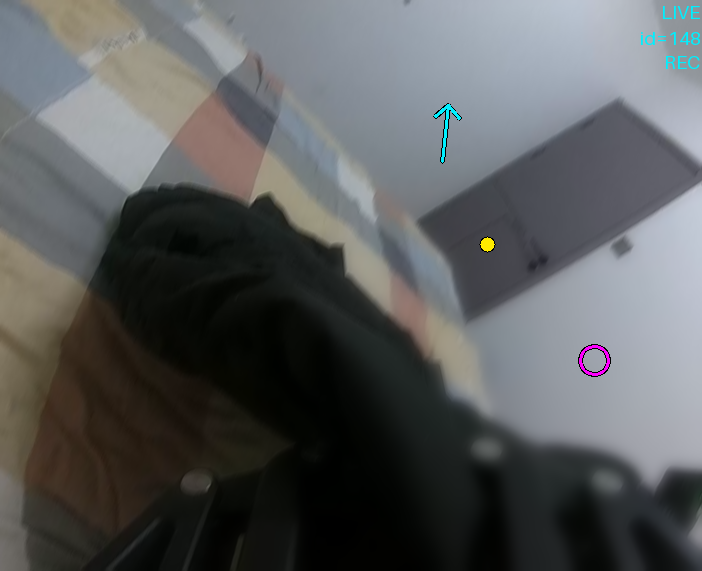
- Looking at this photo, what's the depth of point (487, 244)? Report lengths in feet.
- 7.0 ft
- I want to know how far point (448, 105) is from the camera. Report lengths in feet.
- 6.7 ft
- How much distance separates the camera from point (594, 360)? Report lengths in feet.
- 4.7 ft
